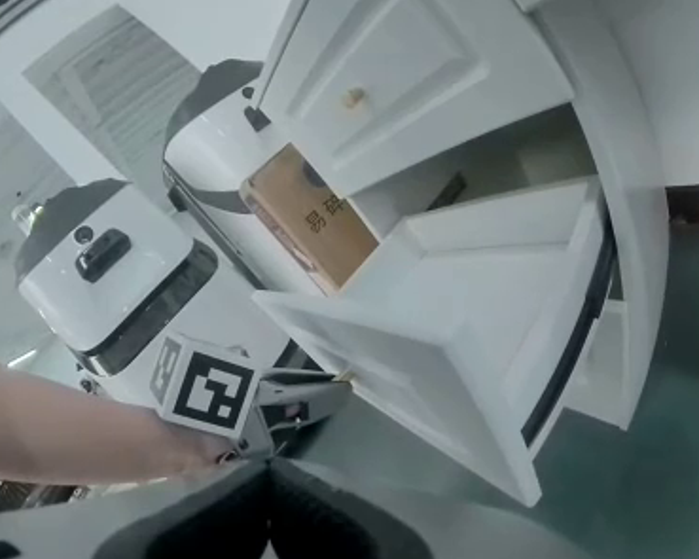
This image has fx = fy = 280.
pixel 377,82 camera distance: 30.1 cm
camera proximity the brown cardboard box at 311,220 vs pixel 154,82: the brown cardboard box at 311,220
pixel 165,88 observed depth: 245.4 cm
larger camera distance pixel 112,347 or pixel 379,65: pixel 112,347
closest to lens, pixel 105,150 or pixel 110,343: pixel 110,343
